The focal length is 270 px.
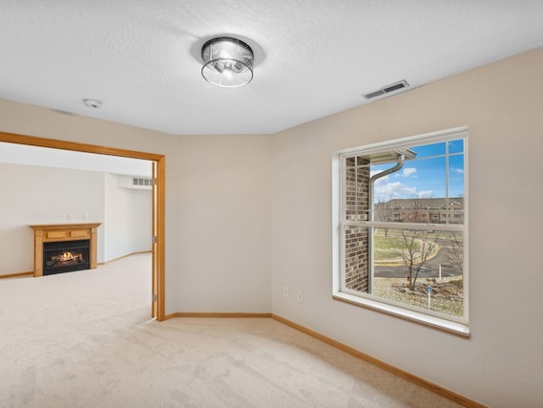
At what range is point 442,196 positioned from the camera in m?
2.23

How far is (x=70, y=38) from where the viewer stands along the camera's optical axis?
1.46 meters

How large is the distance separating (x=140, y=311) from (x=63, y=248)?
365cm

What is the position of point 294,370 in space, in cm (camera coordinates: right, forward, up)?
(19, 234, -142)

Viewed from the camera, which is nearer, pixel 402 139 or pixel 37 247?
pixel 402 139

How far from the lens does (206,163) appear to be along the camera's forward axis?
3474 millimetres

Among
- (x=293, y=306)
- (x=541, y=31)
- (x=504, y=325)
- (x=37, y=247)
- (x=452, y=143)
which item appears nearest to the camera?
(x=541, y=31)

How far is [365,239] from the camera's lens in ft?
9.14

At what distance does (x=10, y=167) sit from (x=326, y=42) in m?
6.82

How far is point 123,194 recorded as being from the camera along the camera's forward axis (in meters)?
7.52

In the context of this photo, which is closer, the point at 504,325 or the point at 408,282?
the point at 504,325

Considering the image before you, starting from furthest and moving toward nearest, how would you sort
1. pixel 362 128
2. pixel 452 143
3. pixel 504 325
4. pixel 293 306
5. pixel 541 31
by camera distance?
pixel 293 306 → pixel 362 128 → pixel 452 143 → pixel 504 325 → pixel 541 31

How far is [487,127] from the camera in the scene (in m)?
1.91

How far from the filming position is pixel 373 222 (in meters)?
2.68

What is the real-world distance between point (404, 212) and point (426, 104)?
902mm

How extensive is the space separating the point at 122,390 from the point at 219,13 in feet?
8.52

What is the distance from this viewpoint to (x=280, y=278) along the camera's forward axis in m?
3.39

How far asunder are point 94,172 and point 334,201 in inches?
246

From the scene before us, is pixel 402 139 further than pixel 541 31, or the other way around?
pixel 402 139

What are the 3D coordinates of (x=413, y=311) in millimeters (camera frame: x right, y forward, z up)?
(1209, 2377, -913)

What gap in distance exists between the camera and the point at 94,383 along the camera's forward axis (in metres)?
2.07

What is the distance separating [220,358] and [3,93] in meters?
2.92

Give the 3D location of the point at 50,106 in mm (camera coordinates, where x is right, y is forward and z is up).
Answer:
(-2062, 2429, 905)
